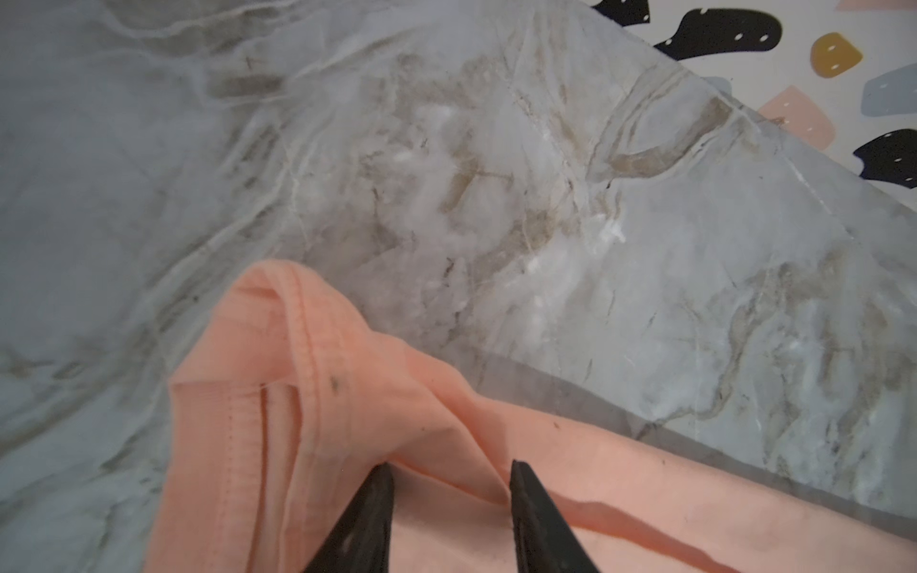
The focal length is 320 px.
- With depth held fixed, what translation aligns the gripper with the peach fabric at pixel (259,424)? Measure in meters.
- left by 0.057 metres, up by 0.014 metres
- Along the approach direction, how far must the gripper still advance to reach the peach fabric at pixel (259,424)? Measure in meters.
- 0.010 metres
